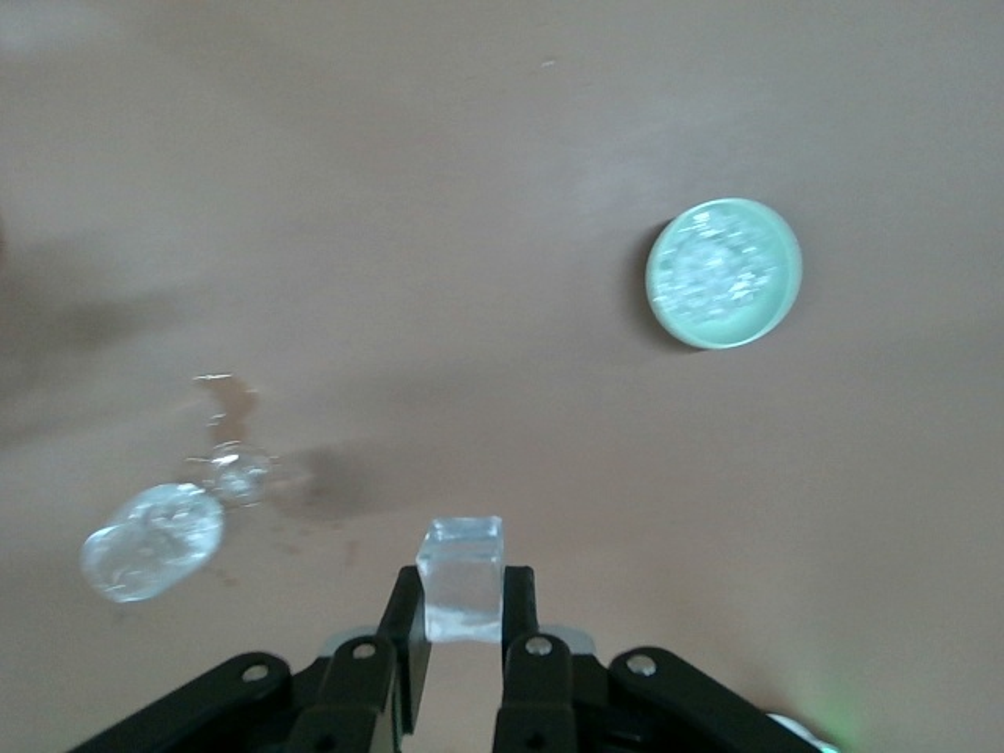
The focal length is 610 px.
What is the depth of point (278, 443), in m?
0.633
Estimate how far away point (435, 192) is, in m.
0.587
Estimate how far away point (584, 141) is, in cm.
57.8
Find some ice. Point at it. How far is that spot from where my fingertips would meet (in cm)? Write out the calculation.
Where the fingertips would meet: at (465, 600), depth ≈ 16.4 cm
Ice: at (461, 556), depth ≈ 15.0 cm
Ahead = object depth - fingertip depth = 15.0 - 16.4 = -1.4 cm
Right of the fingertips ≈ 0.0 cm
Down from the fingertips ≈ -1.6 cm
Distance = √(ahead² + right² + down²) = √((-1.4)² + 0.0² + (-1.6)²) = 2.1 cm
